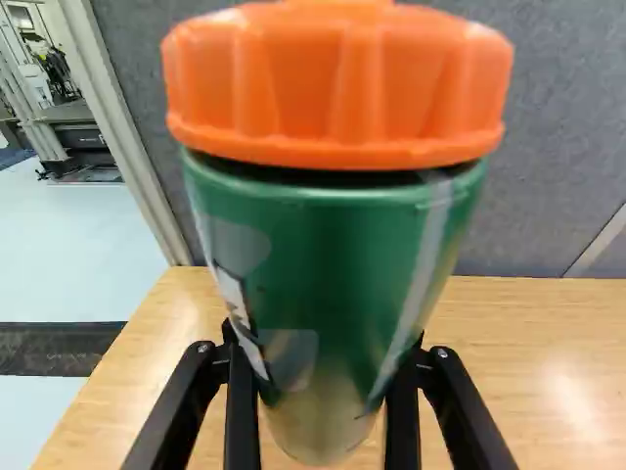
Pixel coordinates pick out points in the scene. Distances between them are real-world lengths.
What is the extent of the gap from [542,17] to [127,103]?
53.5 centimetres

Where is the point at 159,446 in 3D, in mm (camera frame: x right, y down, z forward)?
(-56, 69, 78)

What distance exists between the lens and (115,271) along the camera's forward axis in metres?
1.410

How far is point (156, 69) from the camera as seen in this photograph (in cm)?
29.6

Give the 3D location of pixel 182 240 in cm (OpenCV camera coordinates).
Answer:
(-27.7, -0.7, 46.3)

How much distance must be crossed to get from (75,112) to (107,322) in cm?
235.9

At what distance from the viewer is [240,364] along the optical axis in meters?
0.112

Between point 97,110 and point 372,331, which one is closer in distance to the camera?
point 372,331

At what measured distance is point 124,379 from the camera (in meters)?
0.313

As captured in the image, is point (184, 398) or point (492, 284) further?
point (492, 284)

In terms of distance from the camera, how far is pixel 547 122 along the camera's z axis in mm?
325

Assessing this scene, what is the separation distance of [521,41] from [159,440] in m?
0.472

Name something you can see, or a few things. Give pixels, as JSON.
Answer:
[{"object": "green bottle", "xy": [328, 264]}]

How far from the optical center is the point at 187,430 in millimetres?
93

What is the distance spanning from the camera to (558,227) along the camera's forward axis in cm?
43.4

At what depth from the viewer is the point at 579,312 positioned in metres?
0.416

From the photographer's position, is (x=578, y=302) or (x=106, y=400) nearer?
(x=106, y=400)

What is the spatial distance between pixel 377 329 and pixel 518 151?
16.97 inches
